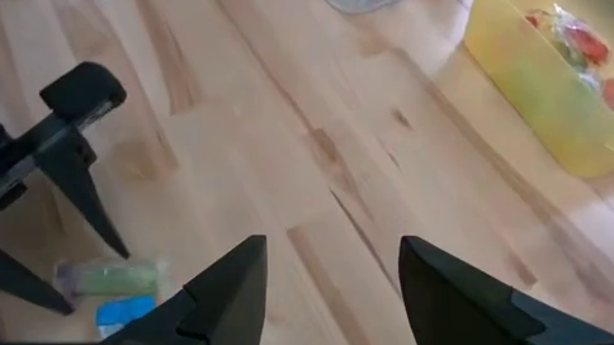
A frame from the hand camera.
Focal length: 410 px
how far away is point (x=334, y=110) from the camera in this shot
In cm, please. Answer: 33.6cm.
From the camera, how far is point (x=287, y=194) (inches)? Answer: 11.6in.
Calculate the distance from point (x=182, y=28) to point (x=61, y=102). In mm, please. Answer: 174mm.
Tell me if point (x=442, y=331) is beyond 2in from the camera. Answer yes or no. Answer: Yes.
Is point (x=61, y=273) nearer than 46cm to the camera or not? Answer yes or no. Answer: Yes.
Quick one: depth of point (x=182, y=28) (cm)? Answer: 37.7cm.
